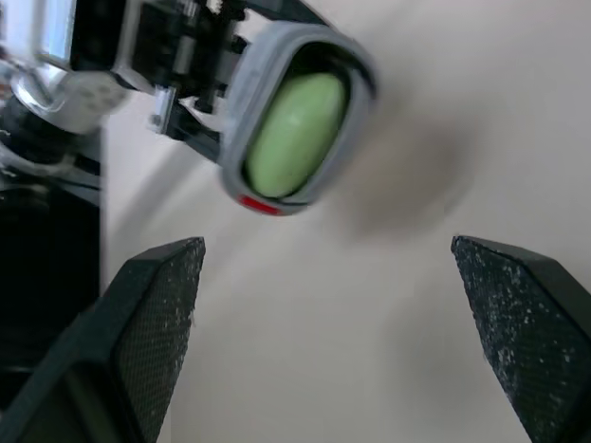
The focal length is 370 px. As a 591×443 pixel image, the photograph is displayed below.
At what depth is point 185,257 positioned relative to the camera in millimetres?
88

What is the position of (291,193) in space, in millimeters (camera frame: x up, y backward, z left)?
(11, -144, 2)

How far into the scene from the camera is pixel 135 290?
0.065 metres

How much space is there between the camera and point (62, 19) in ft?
0.504

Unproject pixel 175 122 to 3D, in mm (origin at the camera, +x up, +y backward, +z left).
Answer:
(50, -187, 61)

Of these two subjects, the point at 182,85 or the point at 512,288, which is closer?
the point at 512,288

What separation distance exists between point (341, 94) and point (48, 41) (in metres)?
0.129

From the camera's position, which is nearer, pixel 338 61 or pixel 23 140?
pixel 338 61

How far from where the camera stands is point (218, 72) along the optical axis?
0.656ft

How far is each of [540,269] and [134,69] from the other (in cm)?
19.2

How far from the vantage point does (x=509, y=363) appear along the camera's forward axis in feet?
0.255

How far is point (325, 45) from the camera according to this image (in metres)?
0.132

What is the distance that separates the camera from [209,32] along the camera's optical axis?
194mm

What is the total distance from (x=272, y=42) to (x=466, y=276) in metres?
0.098

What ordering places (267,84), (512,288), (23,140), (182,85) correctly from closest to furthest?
1. (512,288)
2. (267,84)
3. (182,85)
4. (23,140)

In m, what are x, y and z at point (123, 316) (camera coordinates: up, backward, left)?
(-0.015, -0.060, 0.028)

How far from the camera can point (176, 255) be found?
82 millimetres

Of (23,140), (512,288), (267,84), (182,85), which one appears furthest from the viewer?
(23,140)

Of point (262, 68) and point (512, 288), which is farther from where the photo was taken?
point (262, 68)

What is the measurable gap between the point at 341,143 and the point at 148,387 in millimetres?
98

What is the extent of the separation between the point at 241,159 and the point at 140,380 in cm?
9.2

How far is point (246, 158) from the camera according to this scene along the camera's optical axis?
0.141 meters

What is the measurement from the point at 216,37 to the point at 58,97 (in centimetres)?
15.5
